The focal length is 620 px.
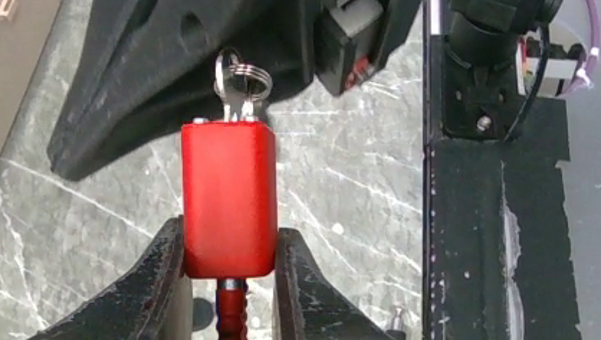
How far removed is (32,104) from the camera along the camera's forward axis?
60.3 centimetres

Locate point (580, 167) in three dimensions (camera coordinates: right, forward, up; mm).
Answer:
(247, 563, 2)

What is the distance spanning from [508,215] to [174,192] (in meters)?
0.293

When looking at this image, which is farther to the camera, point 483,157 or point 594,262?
point 483,157

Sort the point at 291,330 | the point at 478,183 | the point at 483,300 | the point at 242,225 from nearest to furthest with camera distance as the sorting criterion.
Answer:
1. the point at 291,330
2. the point at 242,225
3. the point at 483,300
4. the point at 478,183

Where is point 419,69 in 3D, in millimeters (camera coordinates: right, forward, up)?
(116, 617, 98)

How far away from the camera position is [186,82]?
0.534ft

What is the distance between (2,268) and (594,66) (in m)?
0.581

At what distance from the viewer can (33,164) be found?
57.3 cm

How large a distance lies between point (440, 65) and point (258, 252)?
0.521 meters

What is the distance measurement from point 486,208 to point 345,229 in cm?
12.3

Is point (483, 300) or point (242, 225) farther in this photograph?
point (483, 300)

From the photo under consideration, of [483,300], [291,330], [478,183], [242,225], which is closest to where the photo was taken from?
[291,330]

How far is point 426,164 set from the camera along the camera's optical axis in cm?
57.4

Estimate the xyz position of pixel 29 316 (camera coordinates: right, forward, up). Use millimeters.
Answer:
(-228, 509, -123)

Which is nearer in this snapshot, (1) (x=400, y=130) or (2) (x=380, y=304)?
(2) (x=380, y=304)

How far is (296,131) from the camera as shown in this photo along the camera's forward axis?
0.587 metres

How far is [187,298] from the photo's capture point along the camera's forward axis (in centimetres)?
9.5

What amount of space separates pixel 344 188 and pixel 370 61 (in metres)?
0.397

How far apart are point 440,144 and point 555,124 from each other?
0.357ft

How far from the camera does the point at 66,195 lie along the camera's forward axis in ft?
1.833

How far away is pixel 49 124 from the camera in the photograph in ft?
1.945

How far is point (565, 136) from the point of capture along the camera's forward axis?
1.896 ft
